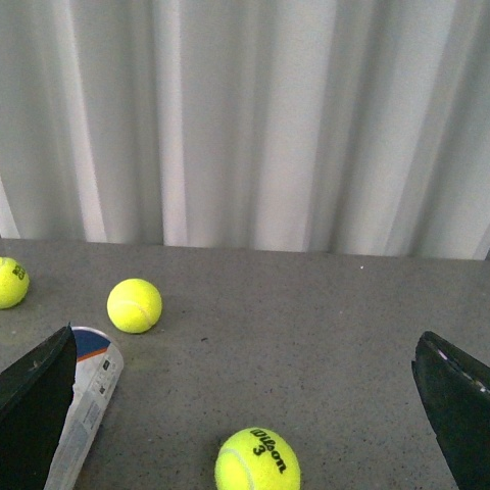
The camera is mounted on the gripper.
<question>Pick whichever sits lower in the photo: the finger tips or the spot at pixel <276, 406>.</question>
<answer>the spot at pixel <276, 406></answer>
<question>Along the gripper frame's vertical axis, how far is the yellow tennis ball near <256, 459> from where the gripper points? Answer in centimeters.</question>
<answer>21.4 cm down</answer>
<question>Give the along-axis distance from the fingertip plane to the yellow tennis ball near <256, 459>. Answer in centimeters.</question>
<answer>10.5 cm</answer>
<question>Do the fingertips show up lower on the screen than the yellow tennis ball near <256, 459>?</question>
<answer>no</answer>
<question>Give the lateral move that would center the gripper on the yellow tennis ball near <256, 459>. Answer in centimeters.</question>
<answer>2.9 cm right</answer>
